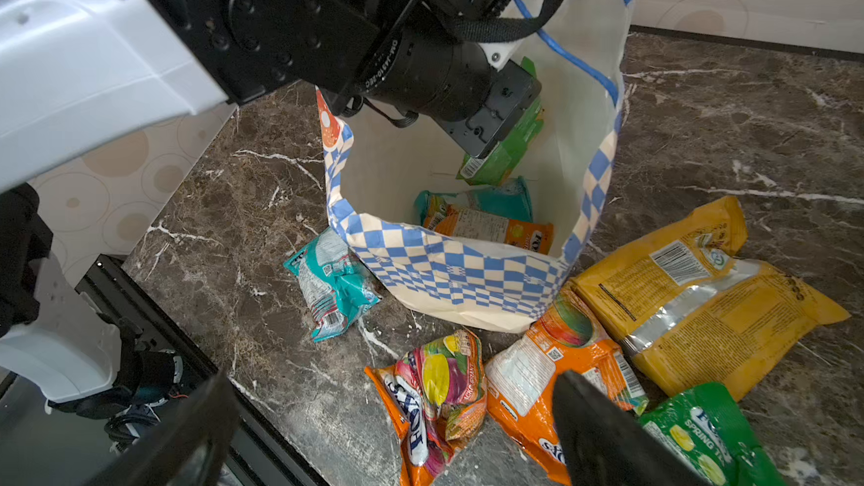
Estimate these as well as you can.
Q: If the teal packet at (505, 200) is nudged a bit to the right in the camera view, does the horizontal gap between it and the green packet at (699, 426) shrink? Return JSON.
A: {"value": "yes"}
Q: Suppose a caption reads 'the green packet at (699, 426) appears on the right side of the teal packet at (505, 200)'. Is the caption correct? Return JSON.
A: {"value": "yes"}
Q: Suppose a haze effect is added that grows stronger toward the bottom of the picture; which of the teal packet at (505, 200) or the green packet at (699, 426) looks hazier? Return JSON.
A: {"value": "the green packet"}
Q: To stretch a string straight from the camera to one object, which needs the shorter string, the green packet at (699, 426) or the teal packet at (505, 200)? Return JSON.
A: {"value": "the green packet"}
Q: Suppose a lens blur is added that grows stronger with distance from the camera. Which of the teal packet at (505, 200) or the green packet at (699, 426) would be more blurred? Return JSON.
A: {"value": "the teal packet"}
